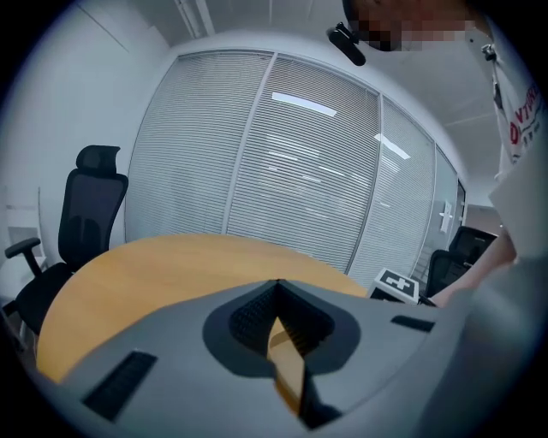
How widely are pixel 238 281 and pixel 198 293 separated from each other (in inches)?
4.84

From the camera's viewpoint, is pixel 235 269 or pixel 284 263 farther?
pixel 284 263

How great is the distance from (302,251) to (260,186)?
1.766ft

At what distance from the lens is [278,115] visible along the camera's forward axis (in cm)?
73.9

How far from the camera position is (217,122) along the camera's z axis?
71.9 cm

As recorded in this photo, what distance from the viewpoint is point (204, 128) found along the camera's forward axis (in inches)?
28.26

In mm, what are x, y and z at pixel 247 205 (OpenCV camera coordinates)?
(-175, -89, 827)

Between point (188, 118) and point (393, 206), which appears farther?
point (393, 206)

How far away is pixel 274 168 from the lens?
799 millimetres

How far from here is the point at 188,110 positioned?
678mm

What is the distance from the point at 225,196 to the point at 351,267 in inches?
43.72

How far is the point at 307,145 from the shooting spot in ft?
2.577

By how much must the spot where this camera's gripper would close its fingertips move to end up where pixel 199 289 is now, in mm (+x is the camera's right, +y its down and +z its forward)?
(-201, 126, 168)

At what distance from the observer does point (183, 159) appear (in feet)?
2.431

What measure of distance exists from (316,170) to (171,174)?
1016 millimetres

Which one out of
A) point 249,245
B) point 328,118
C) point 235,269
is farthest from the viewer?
point 328,118

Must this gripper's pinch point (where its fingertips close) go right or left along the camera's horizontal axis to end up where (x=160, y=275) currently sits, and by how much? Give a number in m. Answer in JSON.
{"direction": "left", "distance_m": 0.319}

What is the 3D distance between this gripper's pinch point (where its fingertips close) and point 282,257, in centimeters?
52.6

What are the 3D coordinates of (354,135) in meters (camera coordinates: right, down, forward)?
(0.598, -0.635, 0.785)

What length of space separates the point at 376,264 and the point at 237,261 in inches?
47.42

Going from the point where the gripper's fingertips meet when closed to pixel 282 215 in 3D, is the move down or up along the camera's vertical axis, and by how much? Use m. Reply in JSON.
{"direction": "up", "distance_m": 0.082}

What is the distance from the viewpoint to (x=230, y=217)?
2.729 feet

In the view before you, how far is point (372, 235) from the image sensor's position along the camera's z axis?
2.995 feet

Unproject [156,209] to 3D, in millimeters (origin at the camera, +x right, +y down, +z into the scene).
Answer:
(-898, -78, 776)

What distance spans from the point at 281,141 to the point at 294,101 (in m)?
0.347

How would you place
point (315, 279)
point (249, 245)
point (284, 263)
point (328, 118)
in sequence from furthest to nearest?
point (328, 118) > point (249, 245) > point (284, 263) > point (315, 279)
